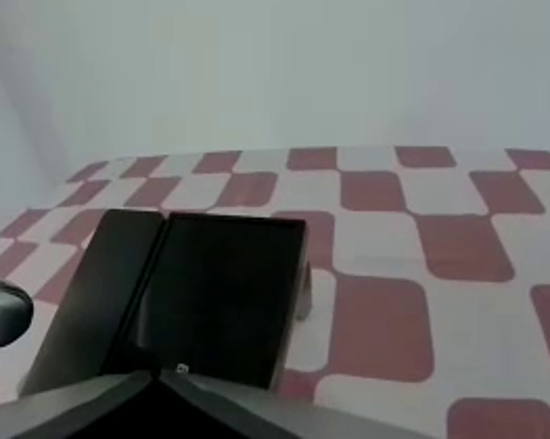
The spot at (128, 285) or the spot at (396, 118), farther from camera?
The spot at (396, 118).
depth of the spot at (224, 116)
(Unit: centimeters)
I'd estimate 104.8cm.
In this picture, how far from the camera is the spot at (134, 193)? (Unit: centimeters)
Close to 41.9cm.
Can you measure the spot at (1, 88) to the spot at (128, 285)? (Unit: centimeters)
Roughly 160.3cm in a straight line.
